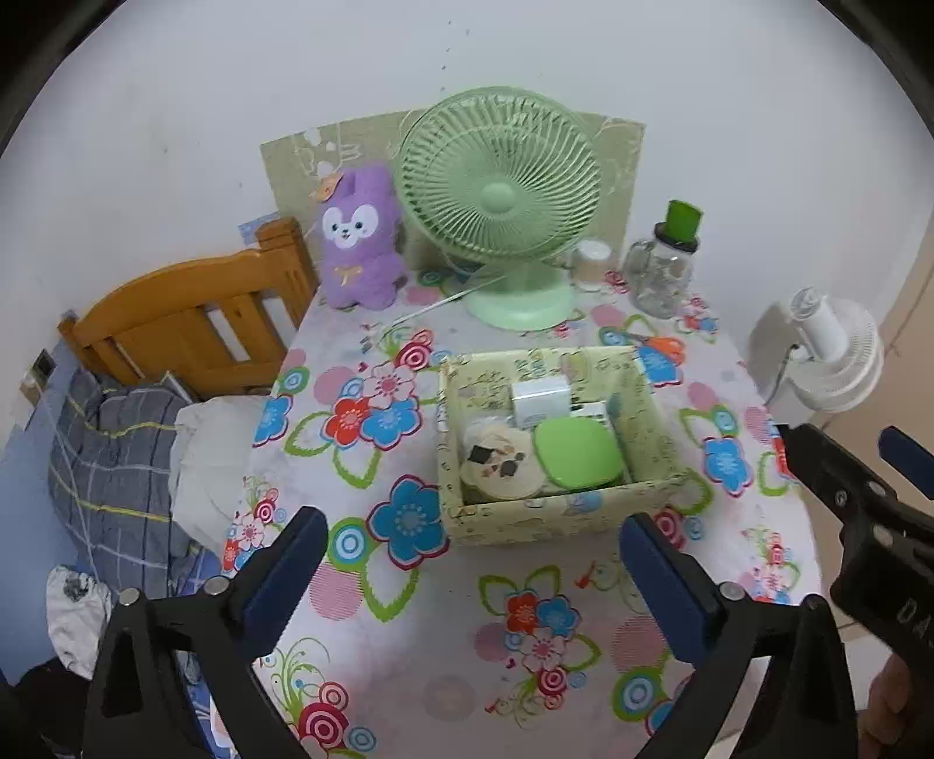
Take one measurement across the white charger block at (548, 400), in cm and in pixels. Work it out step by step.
True size ~ 5.7 cm
Edges: (513, 407), (570, 396)
Size in pixels = sqrt((570 - 513)**2 + (407 - 396)**2) = 58 px
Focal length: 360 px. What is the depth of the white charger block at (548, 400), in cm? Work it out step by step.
Depth = focal length * true size / size in pixels = 360 * 5.7 / 58 = 35.4 cm
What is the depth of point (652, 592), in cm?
8.3
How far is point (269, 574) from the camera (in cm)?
7.3
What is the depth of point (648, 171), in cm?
44.0
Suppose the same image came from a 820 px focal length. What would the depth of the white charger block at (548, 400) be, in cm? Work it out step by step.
Depth = focal length * true size / size in pixels = 820 * 5.7 / 58 = 80.6 cm
